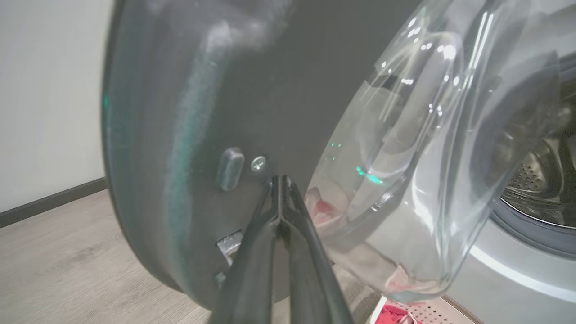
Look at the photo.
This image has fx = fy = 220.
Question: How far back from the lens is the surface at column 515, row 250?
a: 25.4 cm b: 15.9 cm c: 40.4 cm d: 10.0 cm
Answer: c

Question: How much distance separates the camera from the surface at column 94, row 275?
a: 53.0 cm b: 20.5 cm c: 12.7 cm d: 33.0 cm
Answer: a

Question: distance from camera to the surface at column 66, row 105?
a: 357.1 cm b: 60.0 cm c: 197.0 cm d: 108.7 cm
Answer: b

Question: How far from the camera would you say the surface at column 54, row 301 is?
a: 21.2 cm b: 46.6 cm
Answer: b

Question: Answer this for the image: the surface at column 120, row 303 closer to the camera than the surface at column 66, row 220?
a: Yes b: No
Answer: a

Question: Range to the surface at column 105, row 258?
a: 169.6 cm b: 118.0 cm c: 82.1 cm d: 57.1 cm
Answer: d

